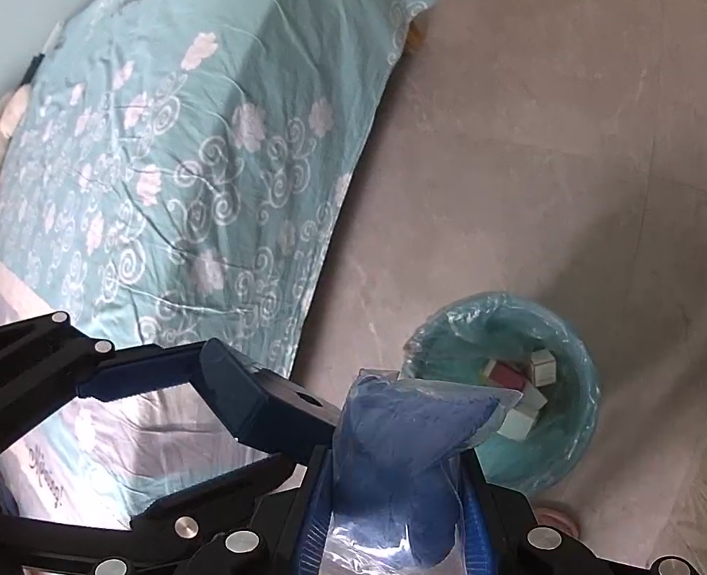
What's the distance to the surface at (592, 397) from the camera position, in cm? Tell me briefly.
Along the camera's viewing axis, the surface at (592, 397) is 42.2 centimetres out.
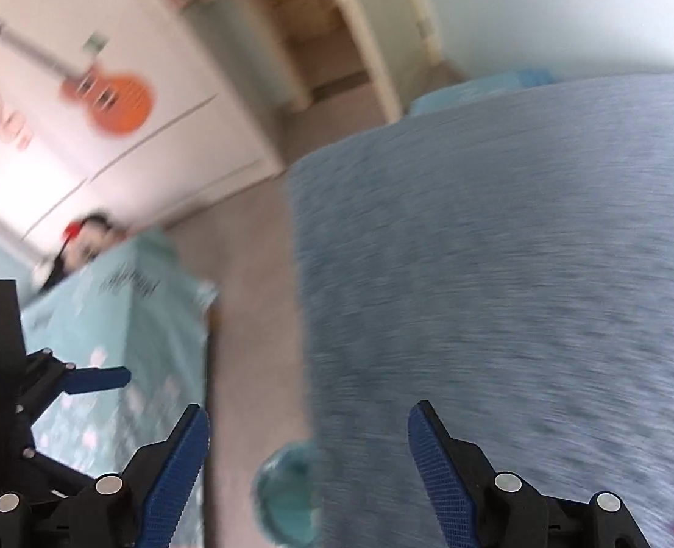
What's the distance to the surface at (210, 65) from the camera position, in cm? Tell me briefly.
Along the camera's viewing axis, the surface at (210, 65) is 129.0 centimetres out.
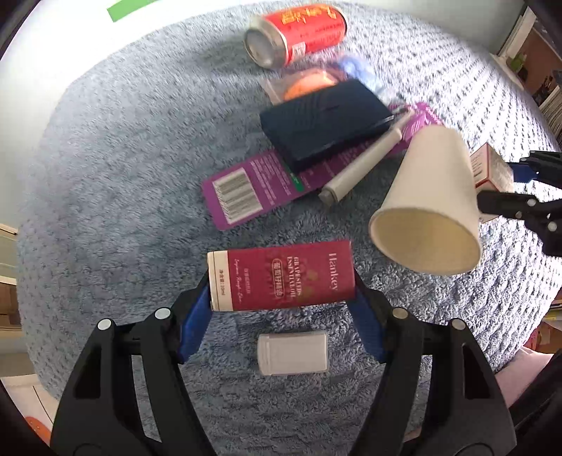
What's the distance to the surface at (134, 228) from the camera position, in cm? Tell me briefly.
Along the camera's viewing axis, the surface at (134, 228) is 14.7 centimetres out.
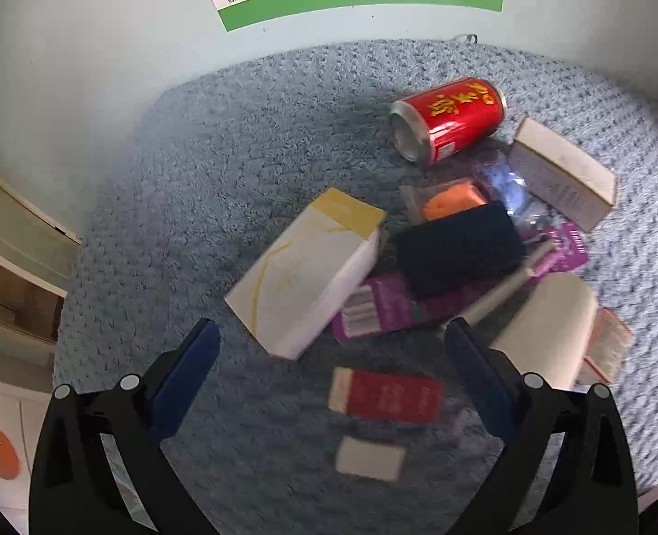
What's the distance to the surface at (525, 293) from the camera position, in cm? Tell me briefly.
Along the camera's viewing axis, the surface at (525, 293) is 18.2 centimetres out.
